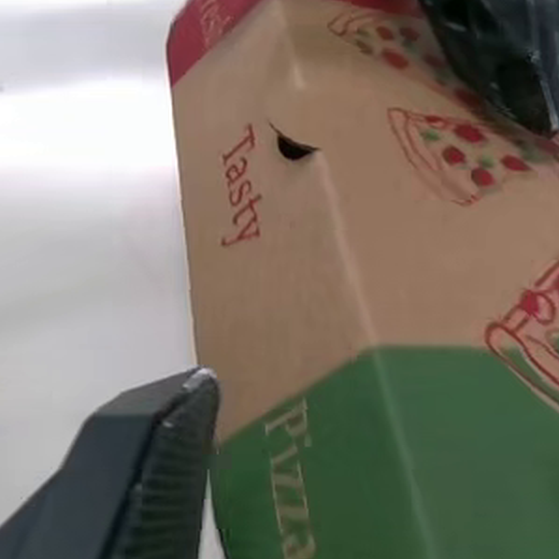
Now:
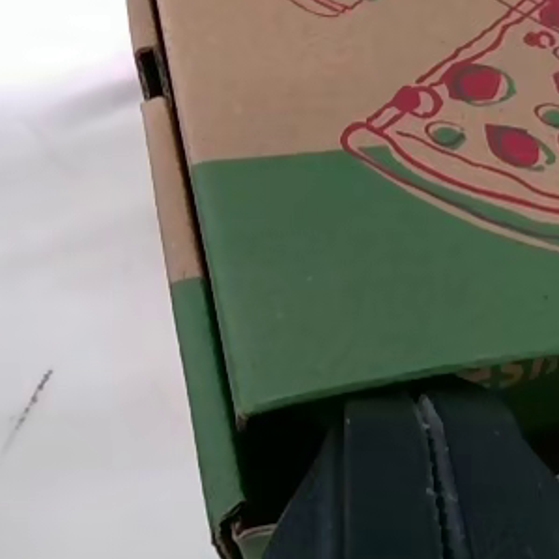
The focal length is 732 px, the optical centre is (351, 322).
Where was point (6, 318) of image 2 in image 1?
hidden
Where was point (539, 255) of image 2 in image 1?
out of view
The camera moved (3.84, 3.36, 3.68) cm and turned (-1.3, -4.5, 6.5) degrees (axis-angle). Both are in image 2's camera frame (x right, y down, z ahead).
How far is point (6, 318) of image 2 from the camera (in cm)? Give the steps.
Same point in image 1: hidden, so can't triangulate
Depth by eye ≈ 18.4 cm
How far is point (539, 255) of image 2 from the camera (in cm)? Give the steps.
Same point in image 1: out of view, so can't triangulate
Depth by eye ≈ 10.3 cm
